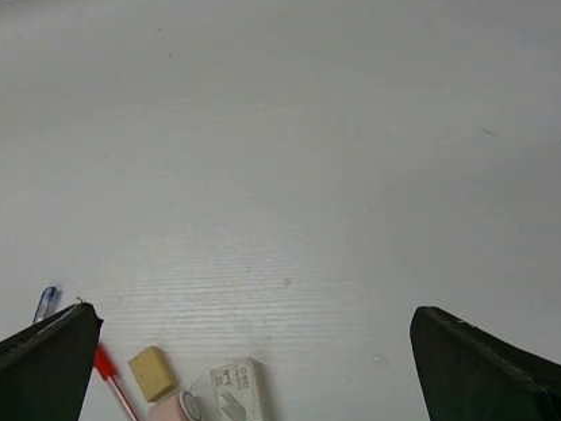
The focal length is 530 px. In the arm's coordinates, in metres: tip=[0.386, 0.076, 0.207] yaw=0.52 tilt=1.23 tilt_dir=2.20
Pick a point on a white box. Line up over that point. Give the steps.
White box: at (242, 405)
Going straight down, the gripper lands at: (353, 386)
Offset right in the image ≈ -0.068 m
Offset up in the image ≈ -0.010 m
Image right, in the arm's axes = (cos(yaw), sin(yaw)) = (cos(0.52), sin(0.52)) = (0.868, 0.497)
Image up, in the arm's axes = (-sin(yaw), cos(yaw)) = (-0.497, 0.868)
Move = offset right × image right + offset up × image up = -0.068 × (0.868, 0.497) + (-0.010) × (-0.497, 0.868) = (-0.054, -0.042) m
Goal = tip + move = (0.386, 0.076) + (-0.054, -0.042) = (0.332, 0.034) m
Distance to move = √((-0.054)² + (-0.042)²) = 0.068 m
Lined up before moving (within 0.02 m)? 0.068 ≥ 0.02, so no
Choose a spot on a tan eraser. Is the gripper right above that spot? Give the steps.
Tan eraser: at (153, 371)
Going straight down, the gripper lands at: (353, 386)
Offset right in the image ≈ -0.134 m
Offset up in the image ≈ 0.013 m
Image right, in the arm's axes = (cos(yaw), sin(yaw)) = (cos(0.52), sin(0.52)) = (0.868, 0.497)
Image up, in the arm's axes = (-sin(yaw), cos(yaw)) = (-0.497, 0.868)
Move = offset right × image right + offset up × image up = -0.134 × (0.868, 0.497) + 0.013 × (-0.497, 0.868) = (-0.123, -0.055) m
Goal = tip + move = (0.386, 0.076) + (-0.123, -0.055) = (0.263, 0.021) m
Distance to move = √((-0.123)² + (-0.055)²) = 0.135 m
Lined up (within 0.02 m)? 0.135 ≥ 0.02, so no
